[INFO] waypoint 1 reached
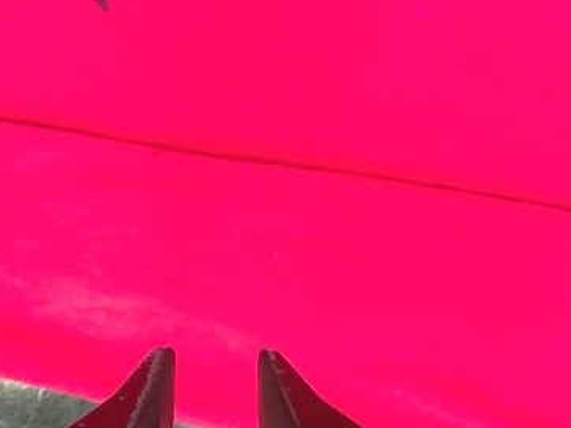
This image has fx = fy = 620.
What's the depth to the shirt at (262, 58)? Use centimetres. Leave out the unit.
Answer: 22.4
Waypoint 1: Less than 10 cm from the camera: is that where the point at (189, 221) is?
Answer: no
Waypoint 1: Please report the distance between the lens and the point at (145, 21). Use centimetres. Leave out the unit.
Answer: 22.1
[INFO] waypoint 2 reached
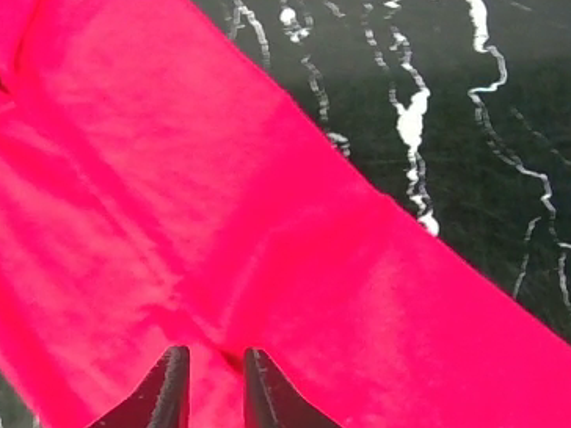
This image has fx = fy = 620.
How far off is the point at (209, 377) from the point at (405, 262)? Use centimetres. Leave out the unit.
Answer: 11.3
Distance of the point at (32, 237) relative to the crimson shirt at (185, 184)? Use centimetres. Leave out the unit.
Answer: 8.9
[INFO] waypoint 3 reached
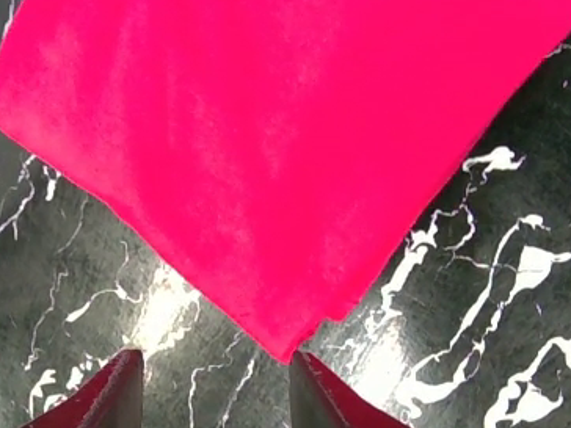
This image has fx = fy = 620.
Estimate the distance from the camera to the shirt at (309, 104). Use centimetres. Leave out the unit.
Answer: 27.5
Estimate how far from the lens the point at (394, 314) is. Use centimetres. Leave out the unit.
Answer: 28.8
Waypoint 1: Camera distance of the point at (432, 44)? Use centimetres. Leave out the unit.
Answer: 22.4
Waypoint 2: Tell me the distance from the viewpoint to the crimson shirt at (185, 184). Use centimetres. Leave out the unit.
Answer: 31.9
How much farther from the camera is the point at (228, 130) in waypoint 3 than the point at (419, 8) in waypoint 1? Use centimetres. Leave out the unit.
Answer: 6.3
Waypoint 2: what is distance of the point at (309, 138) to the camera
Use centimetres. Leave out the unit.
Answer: 32.0
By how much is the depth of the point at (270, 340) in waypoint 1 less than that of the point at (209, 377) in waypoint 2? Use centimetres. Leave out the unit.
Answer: 6.8
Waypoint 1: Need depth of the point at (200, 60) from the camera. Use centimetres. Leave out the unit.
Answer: 22.3
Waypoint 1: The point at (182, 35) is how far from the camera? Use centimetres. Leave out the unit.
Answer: 22.2
